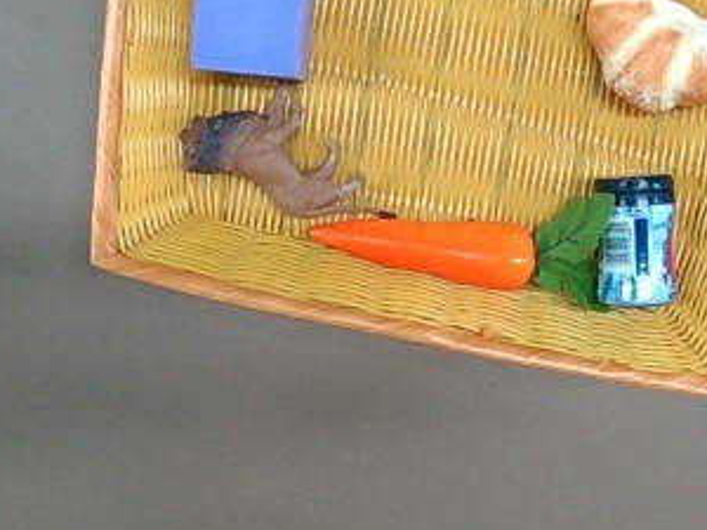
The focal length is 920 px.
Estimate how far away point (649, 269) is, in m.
0.55
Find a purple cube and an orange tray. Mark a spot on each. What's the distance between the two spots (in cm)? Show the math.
Purple cube: pixel (248, 15), depth ≈ 50.7 cm
Orange tray: pixel (123, 15), depth ≈ 50.2 cm
Gap in the image plane ≈ 6.8 cm
Depth gap = 50.7 − 50.2 = 0.5 cm
Total distance = √(gap in the image plane² + depth gap²) = √(6.8² + 0.5²) = 6.8 cm
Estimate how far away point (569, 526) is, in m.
0.62
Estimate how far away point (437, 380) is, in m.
0.60
